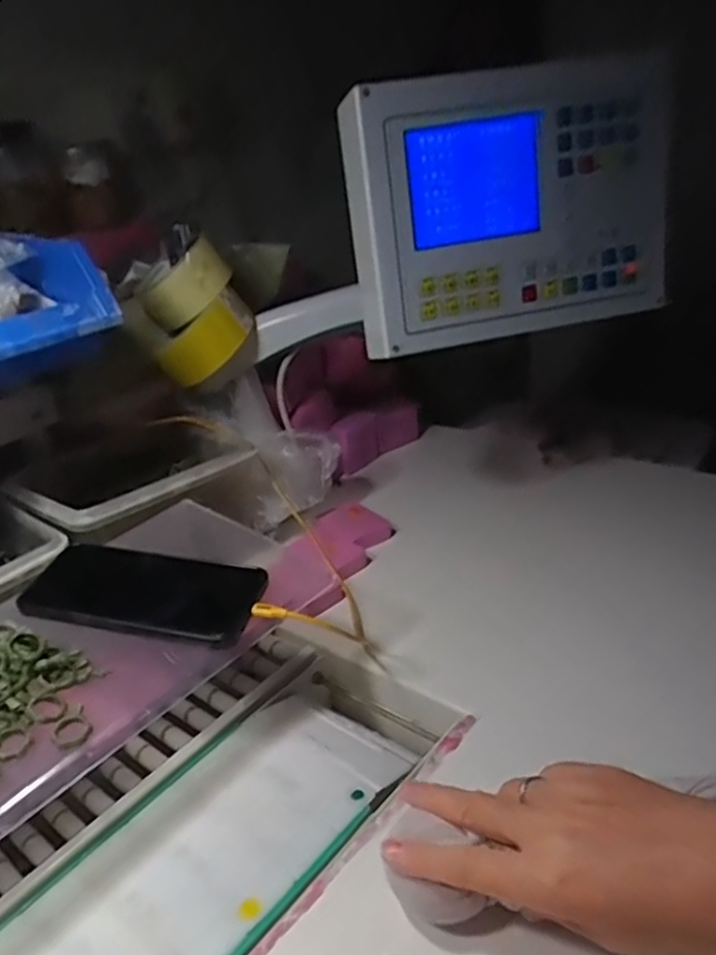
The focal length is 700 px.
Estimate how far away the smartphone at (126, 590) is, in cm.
48.0
